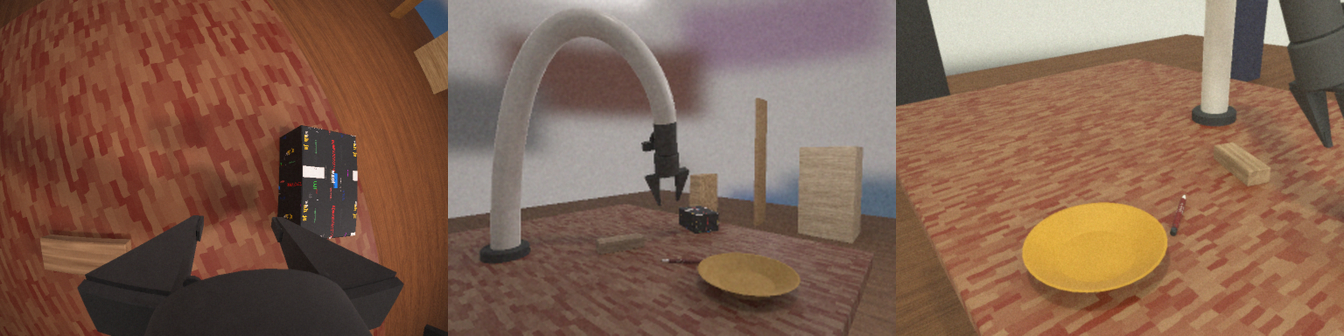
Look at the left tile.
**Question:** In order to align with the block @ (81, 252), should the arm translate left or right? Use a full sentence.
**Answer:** Compared with the jaws, the block @ (81, 252) is off to the left.

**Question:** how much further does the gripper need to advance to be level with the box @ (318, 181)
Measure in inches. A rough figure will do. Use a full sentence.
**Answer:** In the pointing direction, the distance still to close between the jaws and the box @ (318, 181) is 2 in.

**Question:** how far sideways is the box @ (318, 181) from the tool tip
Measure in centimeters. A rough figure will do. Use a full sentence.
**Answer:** The arm's lateral step to align the jaws with the box @ (318, 181) is 8 cm right.

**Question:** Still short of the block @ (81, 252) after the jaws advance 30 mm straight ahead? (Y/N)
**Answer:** N.

